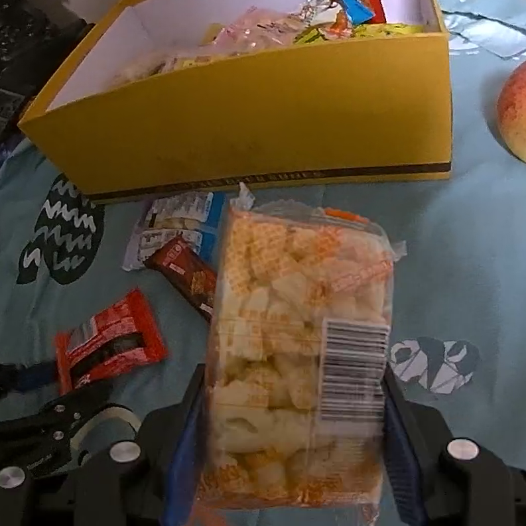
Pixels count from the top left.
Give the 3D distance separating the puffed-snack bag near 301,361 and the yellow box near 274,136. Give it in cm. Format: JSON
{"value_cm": 19.3}
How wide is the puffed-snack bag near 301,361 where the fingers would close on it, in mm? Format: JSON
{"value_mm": 44}
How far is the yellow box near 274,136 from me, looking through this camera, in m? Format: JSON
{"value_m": 0.255}
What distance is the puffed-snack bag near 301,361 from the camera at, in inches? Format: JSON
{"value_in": 3.8}
